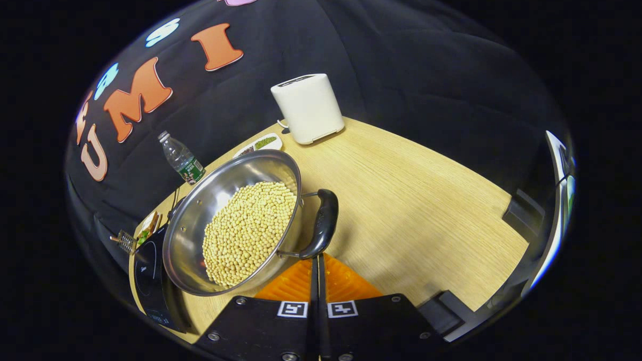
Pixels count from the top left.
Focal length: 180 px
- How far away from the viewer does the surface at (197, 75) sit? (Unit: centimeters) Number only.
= 41.8
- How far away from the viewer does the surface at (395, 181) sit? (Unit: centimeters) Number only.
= 23.5
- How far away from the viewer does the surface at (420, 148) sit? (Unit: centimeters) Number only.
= 26.5
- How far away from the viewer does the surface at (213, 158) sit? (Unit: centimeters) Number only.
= 65.1
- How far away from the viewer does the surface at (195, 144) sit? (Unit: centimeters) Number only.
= 57.5
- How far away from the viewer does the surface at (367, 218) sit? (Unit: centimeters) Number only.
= 20.6
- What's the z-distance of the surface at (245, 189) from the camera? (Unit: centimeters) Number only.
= 29.8
